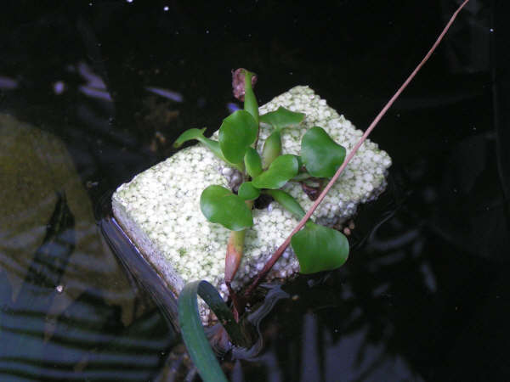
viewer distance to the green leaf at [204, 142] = 45 cm
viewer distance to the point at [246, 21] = 57 cm
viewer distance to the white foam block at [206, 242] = 43 cm
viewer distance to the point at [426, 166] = 51 cm
